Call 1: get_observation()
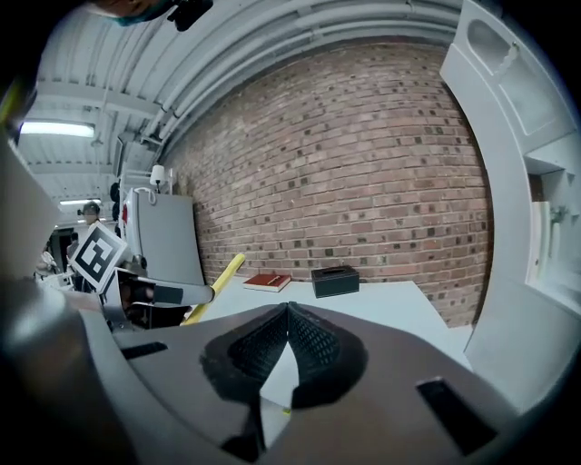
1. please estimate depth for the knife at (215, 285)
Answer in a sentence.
The picture puts the knife at (215, 285) at a depth of 181 millimeters.
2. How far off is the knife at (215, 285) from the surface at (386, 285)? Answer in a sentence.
distance from the surface at (386, 285) to the knife at (215, 285) is roughly 694 millimeters
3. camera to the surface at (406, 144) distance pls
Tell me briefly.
The surface at (406, 144) is at a depth of 491 millimeters.
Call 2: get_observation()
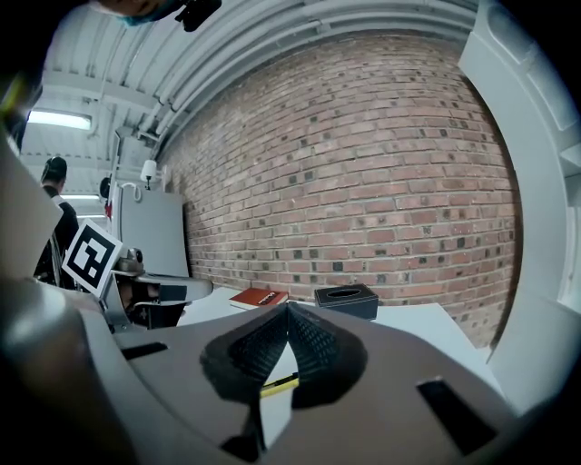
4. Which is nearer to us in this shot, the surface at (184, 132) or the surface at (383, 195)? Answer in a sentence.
Depth-wise, of the surface at (184, 132) and the surface at (383, 195), the nearer is the surface at (383, 195).
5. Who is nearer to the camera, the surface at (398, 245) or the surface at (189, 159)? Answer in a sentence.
Between the surface at (398, 245) and the surface at (189, 159), the one that comes first in depth is the surface at (398, 245).
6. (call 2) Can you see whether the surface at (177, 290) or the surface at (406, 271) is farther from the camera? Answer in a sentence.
Of the surface at (177, 290) and the surface at (406, 271), the one farther from the camera is the surface at (406, 271).
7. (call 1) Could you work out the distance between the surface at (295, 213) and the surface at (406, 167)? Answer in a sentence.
The surface at (295, 213) and the surface at (406, 167) are 627 millimeters apart.
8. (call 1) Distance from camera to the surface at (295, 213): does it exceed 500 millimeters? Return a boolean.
true
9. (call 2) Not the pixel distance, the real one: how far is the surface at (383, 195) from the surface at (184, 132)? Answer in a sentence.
Measured in 3D, the distance from the surface at (383, 195) to the surface at (184, 132) is 1985 millimeters.
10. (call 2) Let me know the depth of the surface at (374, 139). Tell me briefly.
The depth of the surface at (374, 139) is 449 millimeters.
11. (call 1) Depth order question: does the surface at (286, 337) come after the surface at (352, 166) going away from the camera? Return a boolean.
false
